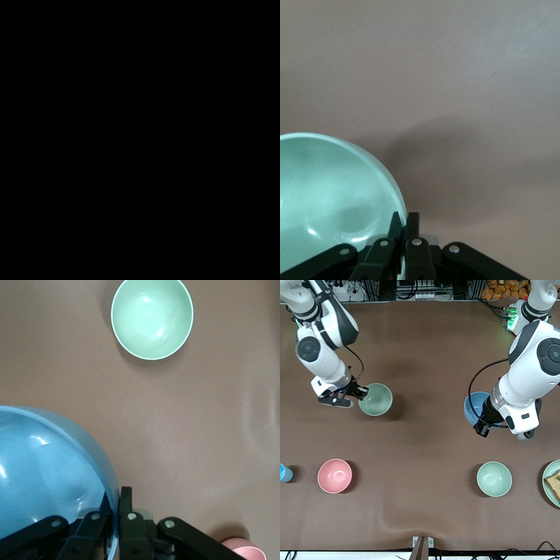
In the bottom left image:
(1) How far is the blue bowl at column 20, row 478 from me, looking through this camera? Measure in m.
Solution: Around 0.186 meters.
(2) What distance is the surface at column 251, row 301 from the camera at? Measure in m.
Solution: The camera is 0.434 meters from the surface at column 251, row 301.
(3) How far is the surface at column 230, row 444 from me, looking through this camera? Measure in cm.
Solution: Approximately 52.1 centimeters.
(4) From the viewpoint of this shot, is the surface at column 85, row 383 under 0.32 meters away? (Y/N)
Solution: N
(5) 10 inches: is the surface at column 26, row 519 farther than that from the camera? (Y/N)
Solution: N
